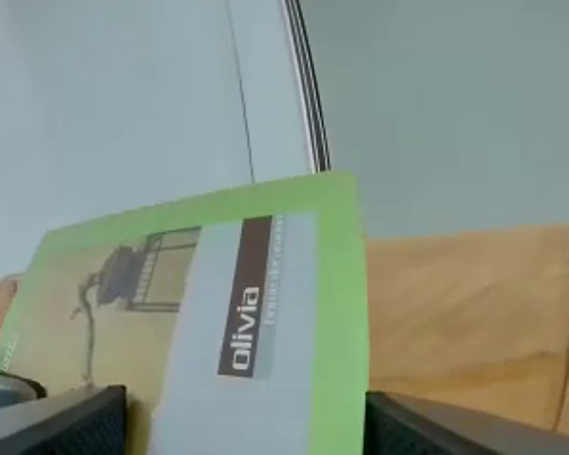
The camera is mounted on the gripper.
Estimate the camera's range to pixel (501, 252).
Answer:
37.9 cm.
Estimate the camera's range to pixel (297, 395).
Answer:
6.9 cm.
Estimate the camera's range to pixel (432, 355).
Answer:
39.3 cm.
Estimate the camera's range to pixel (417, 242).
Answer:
40.6 cm.
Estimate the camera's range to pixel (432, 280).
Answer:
39.6 cm.
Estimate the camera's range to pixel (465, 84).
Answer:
55.0 cm.
